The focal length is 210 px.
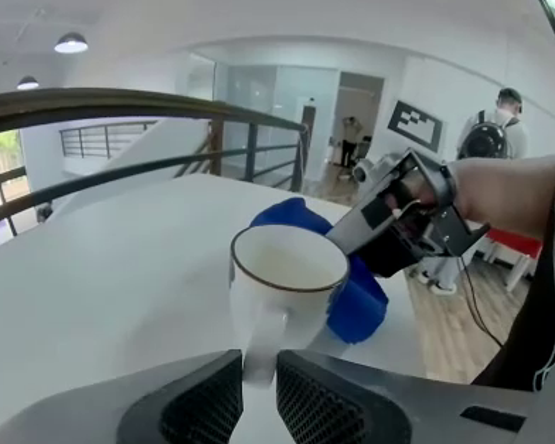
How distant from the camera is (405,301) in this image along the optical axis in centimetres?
26.4

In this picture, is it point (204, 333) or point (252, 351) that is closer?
point (252, 351)

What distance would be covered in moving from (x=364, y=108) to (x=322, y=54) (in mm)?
1685

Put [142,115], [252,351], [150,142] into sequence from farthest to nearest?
[150,142]
[142,115]
[252,351]

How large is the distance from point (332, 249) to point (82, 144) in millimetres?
6688

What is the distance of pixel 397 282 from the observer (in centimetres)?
30.3

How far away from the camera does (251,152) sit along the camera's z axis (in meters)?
1.373

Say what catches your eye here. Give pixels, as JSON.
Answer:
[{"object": "mug", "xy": [288, 287]}]

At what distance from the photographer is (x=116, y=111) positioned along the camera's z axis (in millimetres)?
484

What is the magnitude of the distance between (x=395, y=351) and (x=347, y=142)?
219.45 inches

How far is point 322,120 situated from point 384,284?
4.790 meters

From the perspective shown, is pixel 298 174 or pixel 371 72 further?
pixel 371 72

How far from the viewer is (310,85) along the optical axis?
4.192 m

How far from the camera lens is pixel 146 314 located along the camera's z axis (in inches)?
7.36

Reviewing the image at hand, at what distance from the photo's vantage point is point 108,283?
209mm

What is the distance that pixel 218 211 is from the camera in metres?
0.453

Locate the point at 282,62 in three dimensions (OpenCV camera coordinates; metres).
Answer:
(0.155, -3.363, 4.039)

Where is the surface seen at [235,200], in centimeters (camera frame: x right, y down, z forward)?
(-10.4, -5.6, 52.9)
